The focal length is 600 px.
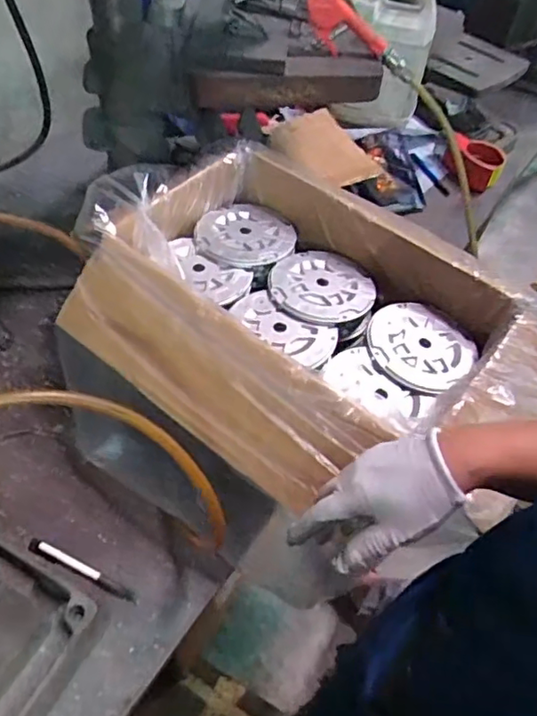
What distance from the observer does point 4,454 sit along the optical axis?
74.3cm

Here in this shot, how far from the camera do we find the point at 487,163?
110.5cm

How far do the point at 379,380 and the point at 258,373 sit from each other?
0.159 m

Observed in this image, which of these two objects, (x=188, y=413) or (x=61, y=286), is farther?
(x=61, y=286)

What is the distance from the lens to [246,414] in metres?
0.611

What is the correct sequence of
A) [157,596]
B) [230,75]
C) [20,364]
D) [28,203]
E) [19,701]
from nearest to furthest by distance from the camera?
[19,701] < [157,596] < [230,75] < [20,364] < [28,203]

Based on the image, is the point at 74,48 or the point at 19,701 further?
the point at 74,48

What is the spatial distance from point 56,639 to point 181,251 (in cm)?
47.0

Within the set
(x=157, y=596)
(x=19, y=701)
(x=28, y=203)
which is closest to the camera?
(x=19, y=701)

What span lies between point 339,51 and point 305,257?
11.92 inches

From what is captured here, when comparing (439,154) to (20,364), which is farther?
(439,154)

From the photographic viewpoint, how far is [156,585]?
2.254 feet

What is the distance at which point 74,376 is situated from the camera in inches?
28.11

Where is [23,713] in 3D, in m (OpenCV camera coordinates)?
(-0.231, 0.336, 0.583)

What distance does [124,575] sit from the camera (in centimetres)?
69.1

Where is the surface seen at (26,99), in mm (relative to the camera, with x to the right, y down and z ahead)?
(-519, -556, 1264)

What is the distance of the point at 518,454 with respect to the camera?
18.09 inches

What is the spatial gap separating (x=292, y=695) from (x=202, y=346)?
935 mm

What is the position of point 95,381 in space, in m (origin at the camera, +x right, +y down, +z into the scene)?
(-0.204, 0.027, 0.710)

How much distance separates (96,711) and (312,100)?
2.534 ft

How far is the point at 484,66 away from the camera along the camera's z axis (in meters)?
1.357

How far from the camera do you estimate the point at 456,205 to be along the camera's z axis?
112.6 centimetres

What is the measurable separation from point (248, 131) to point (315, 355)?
1.504 feet
